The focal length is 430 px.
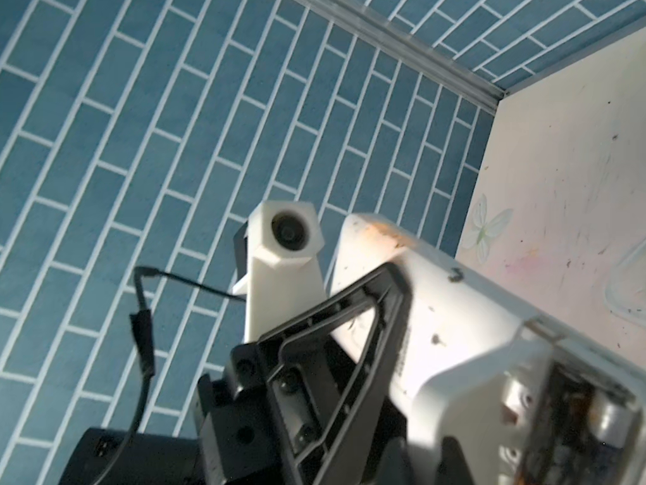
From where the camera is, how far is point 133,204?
0.62 metres

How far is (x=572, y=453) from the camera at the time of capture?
0.316 ft

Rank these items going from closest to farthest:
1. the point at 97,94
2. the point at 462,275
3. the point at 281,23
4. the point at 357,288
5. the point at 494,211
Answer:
the point at 462,275
the point at 357,288
the point at 494,211
the point at 97,94
the point at 281,23

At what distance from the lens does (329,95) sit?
2.211 feet

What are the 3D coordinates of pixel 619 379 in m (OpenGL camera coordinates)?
(0.069, -0.030, -0.089)

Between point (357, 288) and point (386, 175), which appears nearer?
point (357, 288)

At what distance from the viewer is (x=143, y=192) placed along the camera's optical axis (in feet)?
2.05

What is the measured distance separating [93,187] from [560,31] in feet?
2.10

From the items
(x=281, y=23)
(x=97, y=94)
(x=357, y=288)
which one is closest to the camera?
(x=357, y=288)

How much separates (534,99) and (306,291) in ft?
1.64

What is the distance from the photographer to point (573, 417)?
96 mm

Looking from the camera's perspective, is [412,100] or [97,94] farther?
[412,100]

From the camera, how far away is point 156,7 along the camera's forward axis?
62.9 centimetres

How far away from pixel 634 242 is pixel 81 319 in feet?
2.08

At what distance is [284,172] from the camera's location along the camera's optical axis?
25.99 inches

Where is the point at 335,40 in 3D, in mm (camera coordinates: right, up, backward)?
(24, 299, -675)

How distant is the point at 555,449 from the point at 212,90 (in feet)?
2.07

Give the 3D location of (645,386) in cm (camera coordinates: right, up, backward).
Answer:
(7.5, -3.2, -8.8)

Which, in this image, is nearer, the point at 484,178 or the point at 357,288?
the point at 357,288

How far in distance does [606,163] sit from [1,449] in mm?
746

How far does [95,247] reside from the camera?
616mm

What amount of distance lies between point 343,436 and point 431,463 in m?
0.08

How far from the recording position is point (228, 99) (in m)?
0.65
